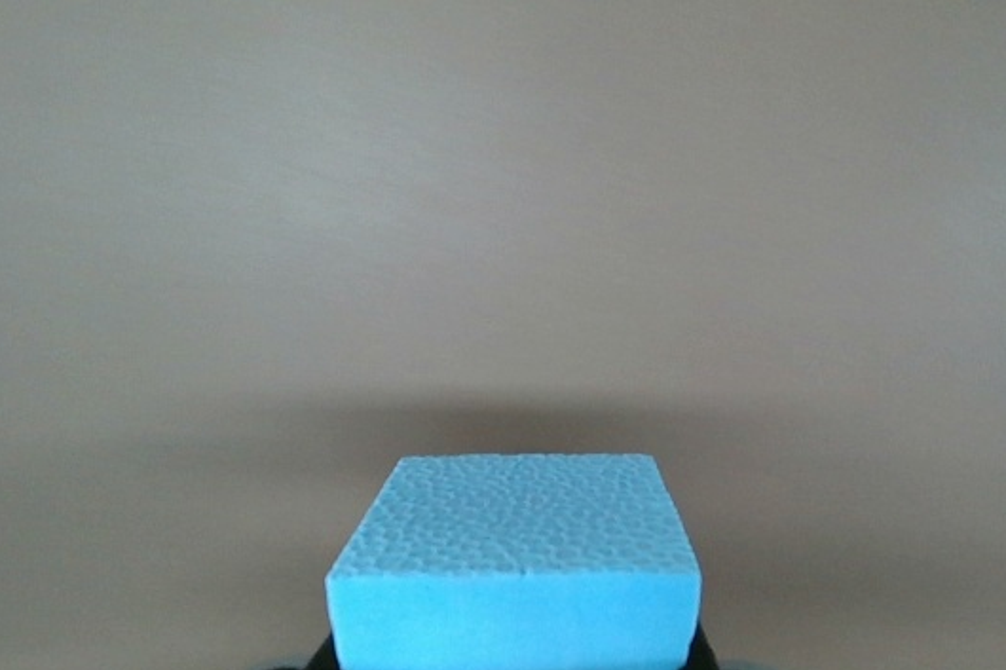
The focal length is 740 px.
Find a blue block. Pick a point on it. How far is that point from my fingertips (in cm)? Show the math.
Where the fingertips would meet: at (525, 618), depth ≈ 16.4 cm
Blue block: at (513, 593), depth ≈ 12.1 cm
Forward = object depth − fingertip depth = 12.1 − 16.4 = -4.3 cm
Right of the fingertips ≈ 0.1 cm
Down from the fingertips ≈ -2.1 cm
Total distance = √(forward² + right² + down²) = √((-4.3)² + 0.1² + (-2.1)²) = 4.8 cm
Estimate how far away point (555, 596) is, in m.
0.121
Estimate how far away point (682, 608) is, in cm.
12.2
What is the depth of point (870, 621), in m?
0.334
